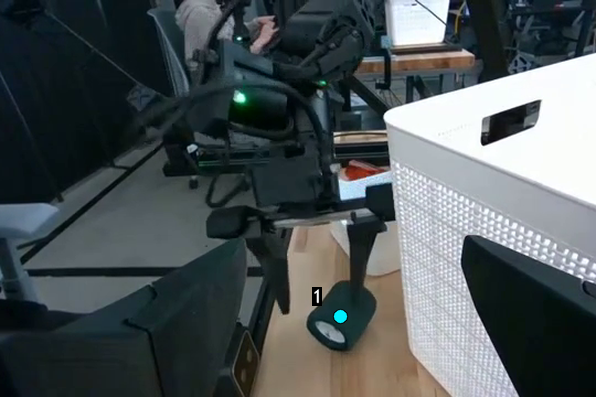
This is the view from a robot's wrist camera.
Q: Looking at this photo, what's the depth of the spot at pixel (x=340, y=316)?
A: Looks like 31.6 centimetres.
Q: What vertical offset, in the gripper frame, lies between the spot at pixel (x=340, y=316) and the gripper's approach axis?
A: The spot at pixel (x=340, y=316) is 15.3 centimetres down.
